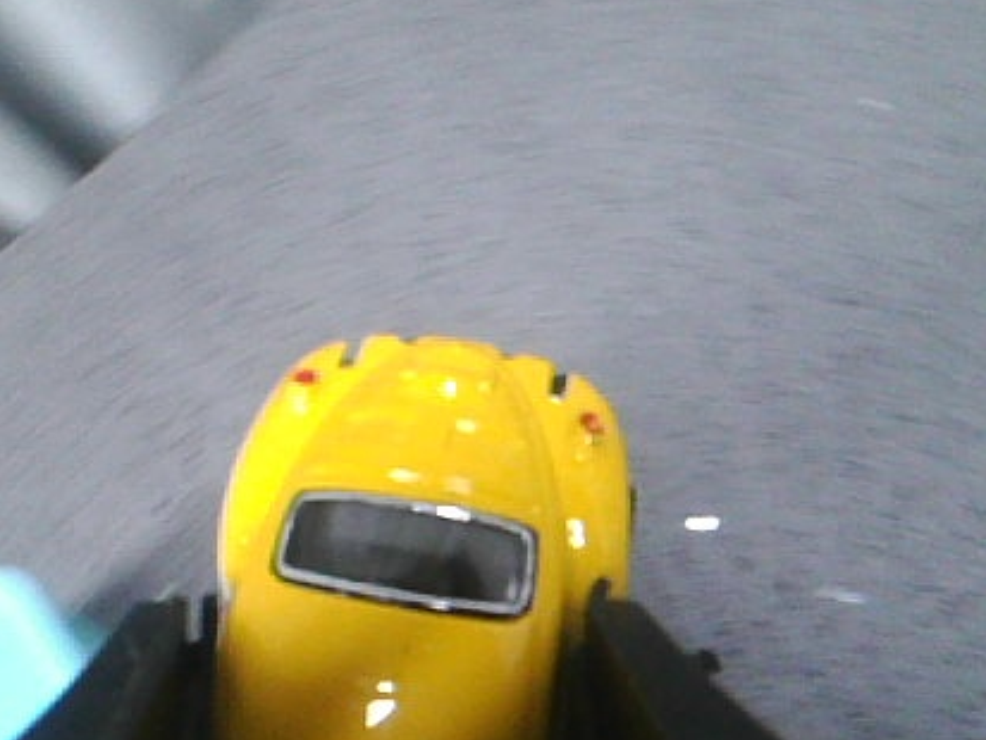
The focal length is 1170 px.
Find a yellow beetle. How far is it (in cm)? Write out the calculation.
Pixel: (430, 512)
Endpoints: (217, 672), (550, 725)
Span in pixels = √((550 − 217)² + (725 − 672)²) = 337 px
Real span ≈ 3.2 cm
Depth = focal length × real span ÷ span in pixels = 1170 × 3.2 ÷ 337 = 11.1 cm
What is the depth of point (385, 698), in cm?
10.7
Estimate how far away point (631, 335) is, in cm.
34.6
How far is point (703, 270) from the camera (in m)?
0.346
